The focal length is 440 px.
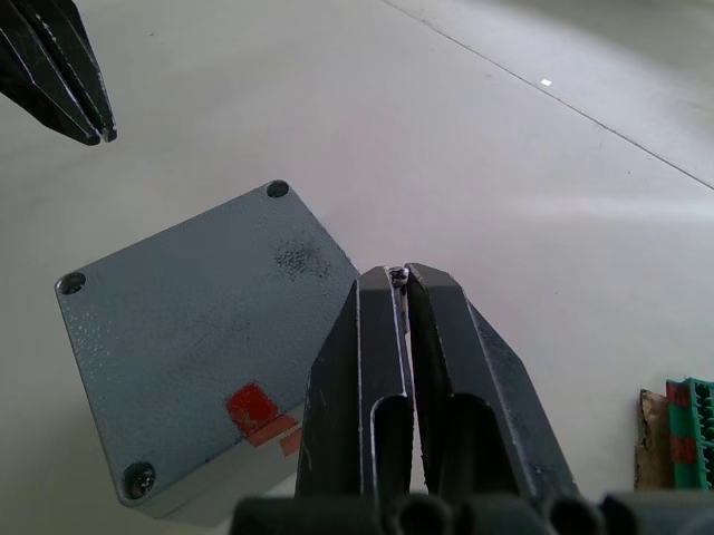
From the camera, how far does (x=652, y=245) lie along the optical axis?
0.627ft

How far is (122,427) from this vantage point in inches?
3.92

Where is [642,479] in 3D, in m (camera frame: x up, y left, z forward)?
(-0.069, -0.091, 0.137)

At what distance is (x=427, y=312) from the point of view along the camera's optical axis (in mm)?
78

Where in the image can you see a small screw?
(392, 272)

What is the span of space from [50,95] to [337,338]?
109 mm

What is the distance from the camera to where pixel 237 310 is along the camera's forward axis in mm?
117

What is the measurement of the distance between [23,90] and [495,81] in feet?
0.808

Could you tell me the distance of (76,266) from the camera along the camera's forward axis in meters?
0.197

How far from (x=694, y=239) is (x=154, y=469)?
0.741 feet

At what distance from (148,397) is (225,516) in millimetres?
56

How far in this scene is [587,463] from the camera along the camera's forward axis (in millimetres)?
140

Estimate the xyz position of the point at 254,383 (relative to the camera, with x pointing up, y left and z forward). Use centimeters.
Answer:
(-2.9, 2.5, 10.5)

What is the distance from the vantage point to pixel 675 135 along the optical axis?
0.778ft

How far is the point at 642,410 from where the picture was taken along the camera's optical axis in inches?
5.84

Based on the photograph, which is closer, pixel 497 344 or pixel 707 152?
pixel 497 344

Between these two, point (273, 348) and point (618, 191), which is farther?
point (618, 191)

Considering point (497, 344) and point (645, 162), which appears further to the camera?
point (645, 162)
